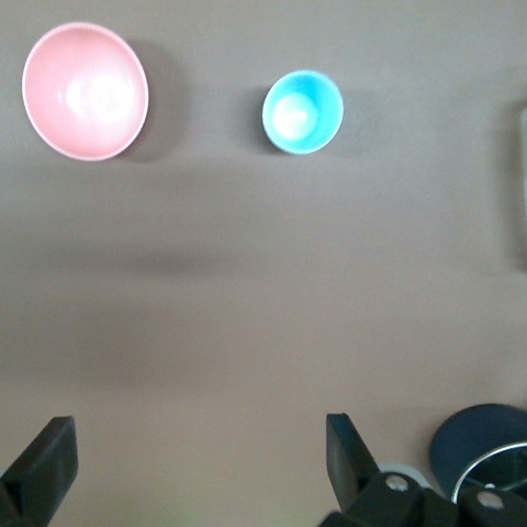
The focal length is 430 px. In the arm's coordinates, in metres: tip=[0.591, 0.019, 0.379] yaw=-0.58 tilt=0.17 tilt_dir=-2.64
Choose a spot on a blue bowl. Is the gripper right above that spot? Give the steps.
Blue bowl: pixel (302, 109)
Where the gripper would land: (243, 231)
Offset right in the image ≈ 0.067 m
Offset up in the image ≈ 0.143 m
Image right, in the arm's axes = (cos(yaw), sin(yaw)) = (cos(-0.58), sin(-0.58)) = (0.836, -0.548)
Image up, in the arm's axes = (-sin(yaw), cos(yaw)) = (0.548, 0.836)
Move = offset right · image right + offset up · image up = 0.067 · (0.836, -0.548) + 0.143 · (0.548, 0.836) = (0.134, 0.083) m
Target = tip + move = (0.591, 0.019) + (0.134, 0.083) = (0.725, 0.102) m
Distance to move = √(0.134² + 0.083²) = 0.158 m
Lined up (within 0.02 m)? 0.158 ≥ 0.02, so no
